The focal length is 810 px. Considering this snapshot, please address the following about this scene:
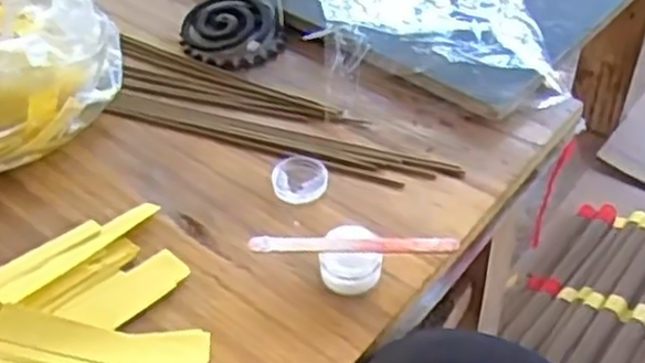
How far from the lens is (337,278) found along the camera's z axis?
47.7cm

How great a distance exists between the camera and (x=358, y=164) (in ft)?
1.85

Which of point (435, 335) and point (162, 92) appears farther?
point (162, 92)

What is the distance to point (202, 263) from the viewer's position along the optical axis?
20.00 inches

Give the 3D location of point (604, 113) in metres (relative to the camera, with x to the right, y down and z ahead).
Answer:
(0.396, -0.097, 1.134)

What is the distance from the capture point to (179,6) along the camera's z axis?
711 millimetres

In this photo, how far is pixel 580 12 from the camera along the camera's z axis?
66.0cm

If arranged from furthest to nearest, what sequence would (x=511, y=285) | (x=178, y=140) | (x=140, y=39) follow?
(x=511, y=285) → (x=140, y=39) → (x=178, y=140)

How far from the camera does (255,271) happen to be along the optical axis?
1.643 feet

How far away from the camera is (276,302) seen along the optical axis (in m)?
0.48

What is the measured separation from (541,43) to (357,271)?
25.8 cm

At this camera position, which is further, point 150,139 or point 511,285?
point 511,285

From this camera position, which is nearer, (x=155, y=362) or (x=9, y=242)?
(x=155, y=362)

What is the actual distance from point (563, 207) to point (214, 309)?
2.311 feet

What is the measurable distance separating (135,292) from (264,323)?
8.0 centimetres

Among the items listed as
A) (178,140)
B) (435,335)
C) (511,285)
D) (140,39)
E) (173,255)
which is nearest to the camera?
(435,335)

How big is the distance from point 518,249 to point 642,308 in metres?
0.19

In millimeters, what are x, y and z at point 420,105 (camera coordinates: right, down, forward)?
(73, -57, 603)

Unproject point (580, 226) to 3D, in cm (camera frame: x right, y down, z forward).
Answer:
(33.3, 5.7, 105.5)

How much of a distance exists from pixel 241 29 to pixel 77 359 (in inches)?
11.55

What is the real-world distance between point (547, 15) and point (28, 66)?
1.320ft

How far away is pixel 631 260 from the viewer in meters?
0.94

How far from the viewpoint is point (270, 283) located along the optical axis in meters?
0.49
